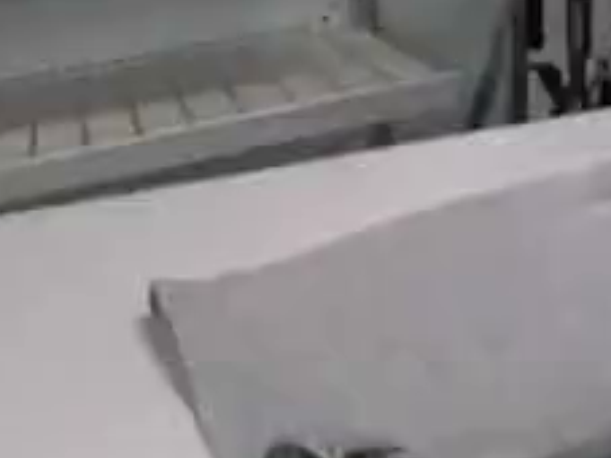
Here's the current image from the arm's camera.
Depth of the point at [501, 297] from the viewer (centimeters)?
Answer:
It's roughly 42.8cm from the lens.
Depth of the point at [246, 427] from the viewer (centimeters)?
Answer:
It's roughly 34.8cm from the lens.
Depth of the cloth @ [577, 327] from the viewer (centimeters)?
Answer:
It's roughly 39.6cm from the lens.
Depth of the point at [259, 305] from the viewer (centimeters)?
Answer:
It's roughly 43.9cm from the lens.
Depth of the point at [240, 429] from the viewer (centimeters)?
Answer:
It's roughly 34.7cm from the lens.
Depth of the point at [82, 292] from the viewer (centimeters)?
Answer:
It's roughly 48.2cm from the lens.
